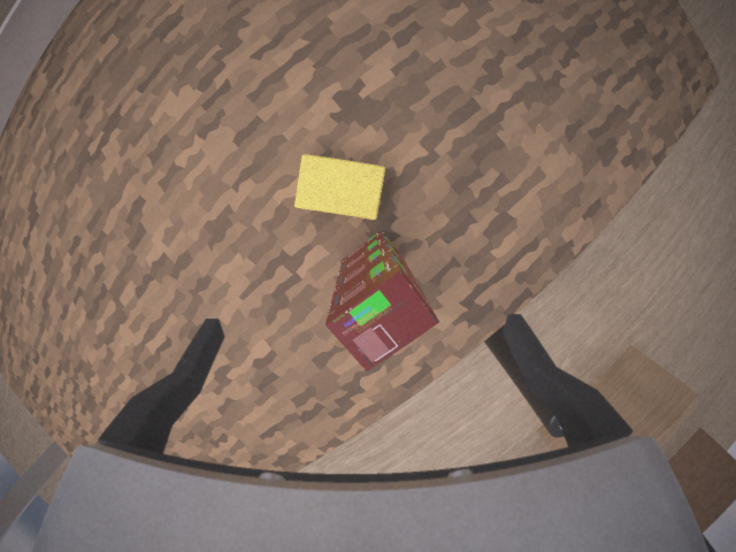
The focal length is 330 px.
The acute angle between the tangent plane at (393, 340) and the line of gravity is 90 degrees.
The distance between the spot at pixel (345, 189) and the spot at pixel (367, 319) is 20.8 centimetres.
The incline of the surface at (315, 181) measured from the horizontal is 0 degrees.
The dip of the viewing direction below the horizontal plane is 75 degrees.
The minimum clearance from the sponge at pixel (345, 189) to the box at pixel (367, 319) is 1.8 centimetres.
